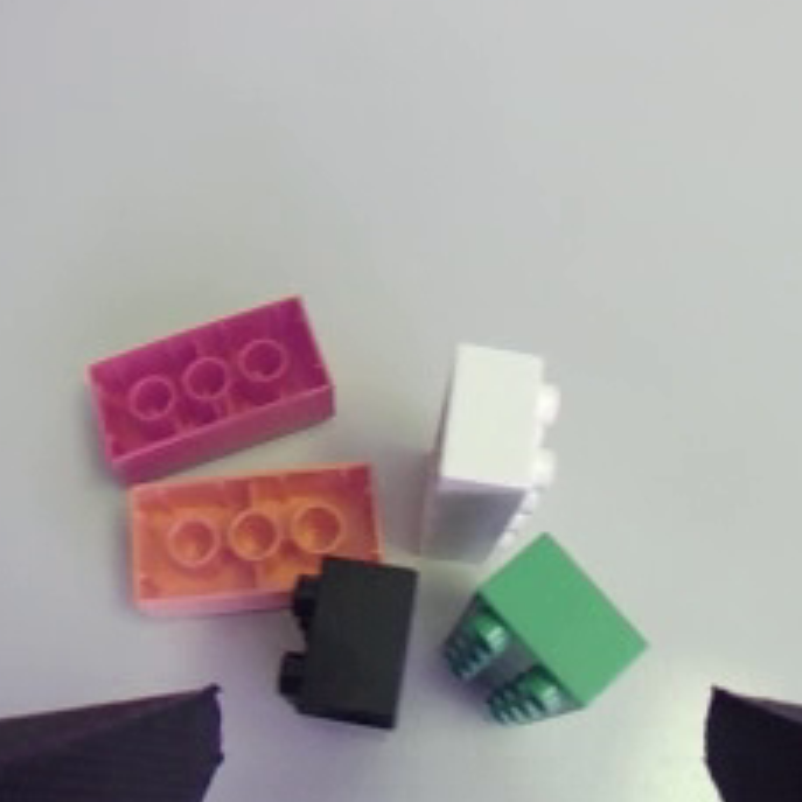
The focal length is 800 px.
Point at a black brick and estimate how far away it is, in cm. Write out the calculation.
Position in the image: (355, 639)
Opposite edges: (333, 721), (362, 562)
Span in pixels = sqrt((362 - 333)**2 + (721 - 562)**2) = 162 px
Physical span ~ 3.1 cm
Distance = focal length * physical span / span in pixels = 800 * 3.1 / 162 = 15.3 cm
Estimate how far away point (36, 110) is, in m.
0.253
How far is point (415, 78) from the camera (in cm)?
27.6
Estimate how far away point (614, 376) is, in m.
0.244
